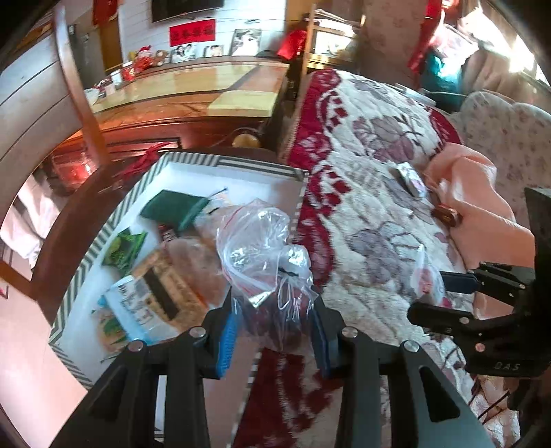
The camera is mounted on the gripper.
nearer the camera, the striped box located at (193,160) or point (238,286) = point (238,286)
larger camera distance point (271,416) or the wooden table located at (193,92) = the wooden table located at (193,92)
point (123,178) depth from viewpoint = 0.307 metres
camera-to-point (422,92) distance = 0.541 metres
straight-line distance the wooden table located at (193,92) to the striped box located at (193,160) = 0.444 metres
measured depth of point (125,163) = 0.337 metres
camera depth of point (133,260) = 0.200 metres
point (360,177) z distance from camera = 0.338 metres
